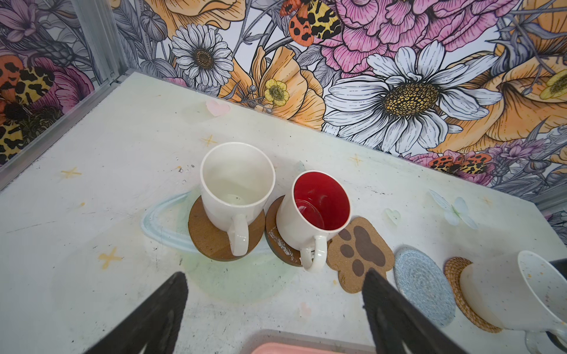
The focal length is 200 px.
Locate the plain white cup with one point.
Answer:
(238, 189)

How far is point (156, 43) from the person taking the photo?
0.417 metres

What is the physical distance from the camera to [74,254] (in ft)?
0.758

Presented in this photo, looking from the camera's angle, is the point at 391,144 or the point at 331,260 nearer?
the point at 331,260

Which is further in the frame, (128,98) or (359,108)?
(359,108)

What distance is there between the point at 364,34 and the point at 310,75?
0.375 ft

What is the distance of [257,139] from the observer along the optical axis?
0.416m

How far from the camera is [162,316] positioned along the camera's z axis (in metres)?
0.076

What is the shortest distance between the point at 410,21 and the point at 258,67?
281 millimetres

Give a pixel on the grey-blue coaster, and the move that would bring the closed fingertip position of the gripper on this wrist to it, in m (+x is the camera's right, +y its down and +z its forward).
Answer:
(423,285), offset (0.241, 0.124, 0.231)

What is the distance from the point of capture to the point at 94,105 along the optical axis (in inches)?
13.96

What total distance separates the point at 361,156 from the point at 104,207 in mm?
491

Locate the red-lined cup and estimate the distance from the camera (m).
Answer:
[319,202], 0.324 m

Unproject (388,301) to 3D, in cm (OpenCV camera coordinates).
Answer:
(4.4, 4.8, 7.8)

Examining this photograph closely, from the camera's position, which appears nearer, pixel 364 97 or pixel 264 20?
pixel 264 20

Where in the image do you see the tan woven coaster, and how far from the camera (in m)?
(454, 273), 0.354 m

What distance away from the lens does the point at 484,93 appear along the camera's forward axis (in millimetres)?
402

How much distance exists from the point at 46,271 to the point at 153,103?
0.289m

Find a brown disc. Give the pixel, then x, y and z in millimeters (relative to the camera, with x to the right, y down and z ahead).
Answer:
(211, 242), at (-87, 90, 268)

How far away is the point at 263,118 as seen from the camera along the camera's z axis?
1.507 ft

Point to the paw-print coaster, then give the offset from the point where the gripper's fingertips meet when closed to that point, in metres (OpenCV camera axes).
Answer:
[362,251], offset (0.142, 0.074, 0.235)

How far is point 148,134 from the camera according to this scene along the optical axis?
0.350 m

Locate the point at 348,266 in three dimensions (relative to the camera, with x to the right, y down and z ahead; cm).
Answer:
(11.1, 13.9, 30.9)
